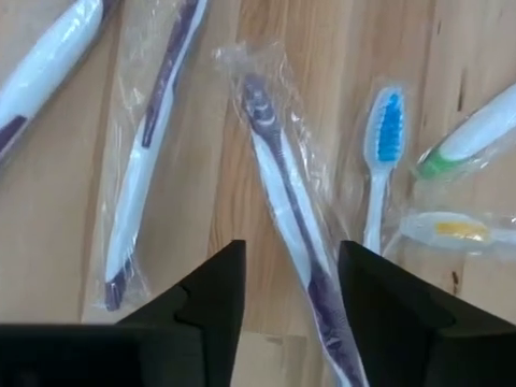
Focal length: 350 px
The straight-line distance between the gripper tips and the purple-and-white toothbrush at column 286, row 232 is 2.8 cm.
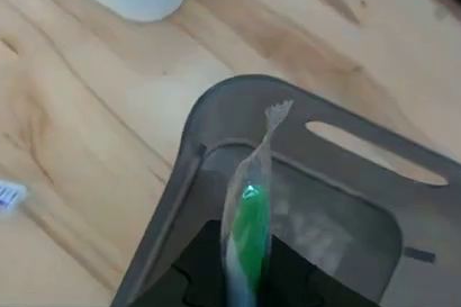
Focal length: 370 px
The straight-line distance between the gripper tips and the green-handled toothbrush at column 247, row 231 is 2.2 cm.
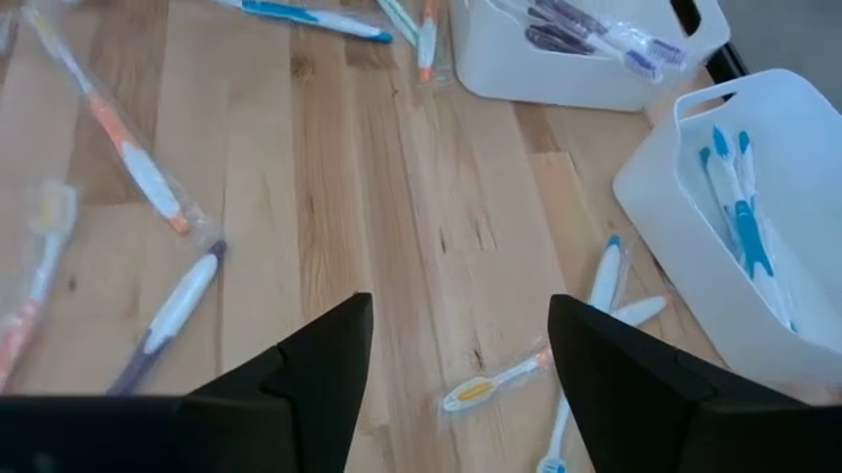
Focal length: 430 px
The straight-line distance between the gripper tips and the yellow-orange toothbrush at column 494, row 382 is 16.3 cm.
